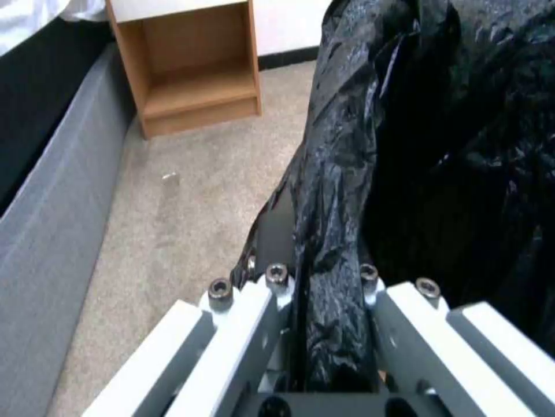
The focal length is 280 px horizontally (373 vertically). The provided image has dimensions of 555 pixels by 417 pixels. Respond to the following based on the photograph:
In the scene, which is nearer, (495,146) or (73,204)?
(495,146)

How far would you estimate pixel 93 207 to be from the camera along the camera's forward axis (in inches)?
25.91

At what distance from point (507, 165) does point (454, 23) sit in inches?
2.90

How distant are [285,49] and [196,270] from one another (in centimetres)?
92.9

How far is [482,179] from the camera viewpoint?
18.1 centimetres

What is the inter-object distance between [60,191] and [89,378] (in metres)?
0.27

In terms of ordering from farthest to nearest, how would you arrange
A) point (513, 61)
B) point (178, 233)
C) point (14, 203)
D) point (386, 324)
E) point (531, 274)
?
point (178, 233) → point (14, 203) → point (531, 274) → point (513, 61) → point (386, 324)

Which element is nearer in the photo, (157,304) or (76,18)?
(157,304)

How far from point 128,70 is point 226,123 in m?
0.32

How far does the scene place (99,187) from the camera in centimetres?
70.1

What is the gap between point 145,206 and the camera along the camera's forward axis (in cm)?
74.6

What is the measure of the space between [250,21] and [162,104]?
1.192 feet

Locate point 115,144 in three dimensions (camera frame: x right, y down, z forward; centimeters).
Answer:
(-48.0, -14.2, 85.2)

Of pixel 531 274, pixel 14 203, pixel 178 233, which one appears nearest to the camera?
pixel 531 274

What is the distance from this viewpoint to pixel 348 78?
0.12m

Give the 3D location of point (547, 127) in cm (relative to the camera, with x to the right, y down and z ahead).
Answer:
(15.0, -3.3, 15.5)

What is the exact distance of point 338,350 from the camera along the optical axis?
3.27 inches

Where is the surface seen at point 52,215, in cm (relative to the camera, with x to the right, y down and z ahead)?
(-40.4, 1.1, 51.2)

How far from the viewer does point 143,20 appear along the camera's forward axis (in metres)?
1.06

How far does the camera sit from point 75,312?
53.6 centimetres

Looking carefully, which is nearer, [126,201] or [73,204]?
[73,204]

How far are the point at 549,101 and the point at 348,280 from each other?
15.2 cm

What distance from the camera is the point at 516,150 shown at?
167mm
